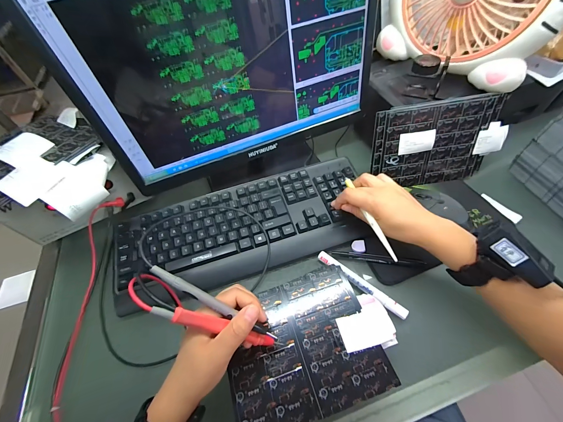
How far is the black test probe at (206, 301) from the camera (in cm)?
25.1
